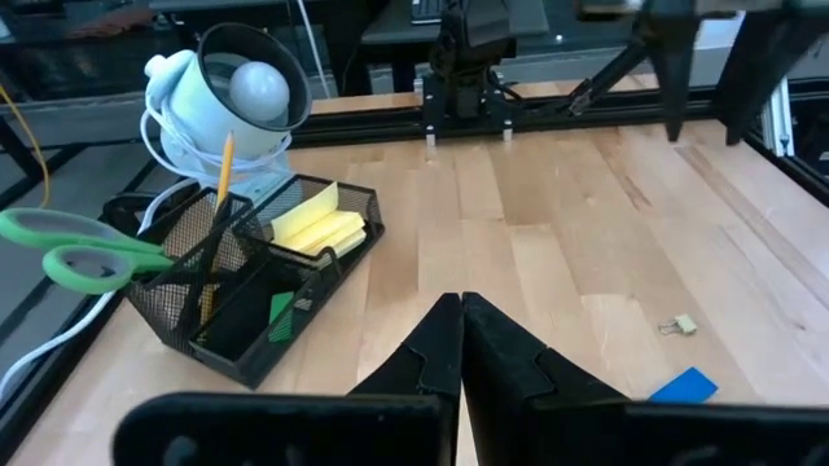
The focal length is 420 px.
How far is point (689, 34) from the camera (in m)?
0.24
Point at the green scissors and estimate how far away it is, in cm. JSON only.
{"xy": [84, 244], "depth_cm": 25.6}
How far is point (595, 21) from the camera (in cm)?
28.9
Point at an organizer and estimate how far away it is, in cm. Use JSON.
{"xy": [240, 341], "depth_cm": 34.3}
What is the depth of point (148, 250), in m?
0.30
